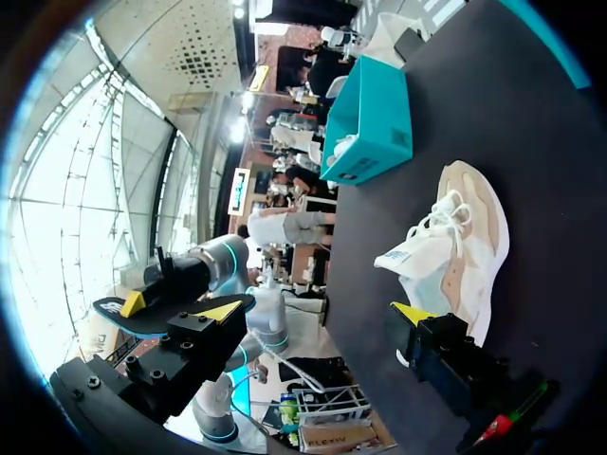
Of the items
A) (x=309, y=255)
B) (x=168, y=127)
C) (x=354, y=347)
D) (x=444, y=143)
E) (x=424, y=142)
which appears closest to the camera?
(x=444, y=143)

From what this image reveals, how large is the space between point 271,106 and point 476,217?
21.141ft

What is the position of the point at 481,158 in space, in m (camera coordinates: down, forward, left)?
(-0.114, 0.213, -0.251)

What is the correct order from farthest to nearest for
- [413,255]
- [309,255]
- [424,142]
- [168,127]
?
[168,127] → [309,255] → [424,142] → [413,255]

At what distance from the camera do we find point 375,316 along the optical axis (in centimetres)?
48.4

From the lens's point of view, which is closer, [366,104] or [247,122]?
[366,104]

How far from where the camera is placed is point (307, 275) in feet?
9.089

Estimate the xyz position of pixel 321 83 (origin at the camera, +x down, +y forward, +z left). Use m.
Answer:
(-1.519, 1.617, -0.037)

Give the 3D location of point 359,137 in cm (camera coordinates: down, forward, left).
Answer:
(-19.4, 36.8, -8.7)

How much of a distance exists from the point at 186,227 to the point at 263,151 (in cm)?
348.6

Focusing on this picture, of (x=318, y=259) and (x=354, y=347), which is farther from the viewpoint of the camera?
(x=318, y=259)

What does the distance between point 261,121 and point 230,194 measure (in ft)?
8.532

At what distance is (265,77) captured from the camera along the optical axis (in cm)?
454.6

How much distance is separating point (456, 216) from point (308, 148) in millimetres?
2691

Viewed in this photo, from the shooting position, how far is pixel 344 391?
1.700m

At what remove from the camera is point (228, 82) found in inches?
169.41

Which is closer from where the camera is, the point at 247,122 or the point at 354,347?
the point at 354,347

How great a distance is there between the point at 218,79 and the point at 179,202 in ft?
13.158

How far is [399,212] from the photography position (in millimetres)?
443

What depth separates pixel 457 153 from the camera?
0.864 ft

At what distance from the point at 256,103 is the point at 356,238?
20.326 ft

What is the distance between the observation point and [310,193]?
2940 mm

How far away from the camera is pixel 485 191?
178 millimetres
